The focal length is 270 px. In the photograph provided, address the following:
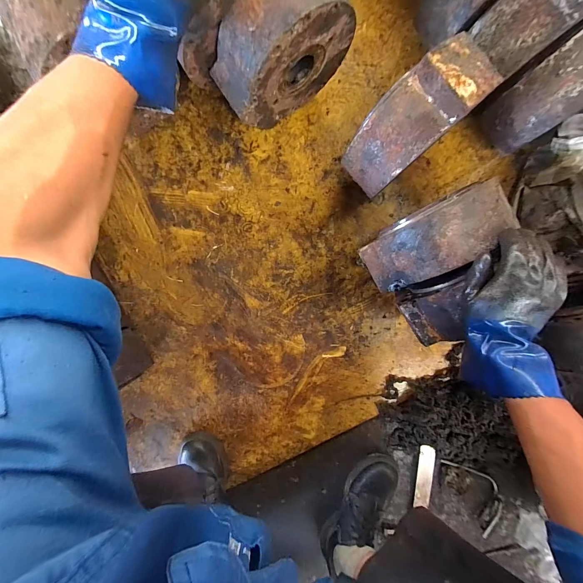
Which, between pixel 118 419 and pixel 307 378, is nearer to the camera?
pixel 118 419

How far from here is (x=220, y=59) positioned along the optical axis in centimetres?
45.2

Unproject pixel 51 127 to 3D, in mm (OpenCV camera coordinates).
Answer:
(-193, -132, 221)

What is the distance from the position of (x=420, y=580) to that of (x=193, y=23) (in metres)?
0.886

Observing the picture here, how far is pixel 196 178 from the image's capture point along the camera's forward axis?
0.608 metres

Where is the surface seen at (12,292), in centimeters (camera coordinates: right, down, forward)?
(-16.2, 0.1, 15.9)

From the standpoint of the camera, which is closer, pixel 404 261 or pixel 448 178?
pixel 404 261

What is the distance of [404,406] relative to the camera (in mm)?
620

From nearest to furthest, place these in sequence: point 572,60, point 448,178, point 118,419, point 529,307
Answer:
point 118,419, point 529,307, point 572,60, point 448,178

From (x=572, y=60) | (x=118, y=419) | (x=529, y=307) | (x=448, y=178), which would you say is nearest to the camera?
(x=118, y=419)

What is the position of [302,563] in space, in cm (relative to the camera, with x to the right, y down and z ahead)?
(2.7, 63.6, 64.0)

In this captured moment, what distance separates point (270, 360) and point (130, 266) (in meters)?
0.391

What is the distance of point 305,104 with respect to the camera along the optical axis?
582mm

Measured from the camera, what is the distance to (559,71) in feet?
1.270

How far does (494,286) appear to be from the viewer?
13.97 inches

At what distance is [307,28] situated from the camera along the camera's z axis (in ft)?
1.275

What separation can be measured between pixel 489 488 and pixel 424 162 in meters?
0.748

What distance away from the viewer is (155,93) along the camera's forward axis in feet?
1.030

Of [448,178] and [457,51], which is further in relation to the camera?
[448,178]

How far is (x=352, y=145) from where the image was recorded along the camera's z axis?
0.442 meters

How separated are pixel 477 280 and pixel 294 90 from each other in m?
0.460

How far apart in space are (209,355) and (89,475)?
1.498 feet

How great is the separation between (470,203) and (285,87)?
0.373m
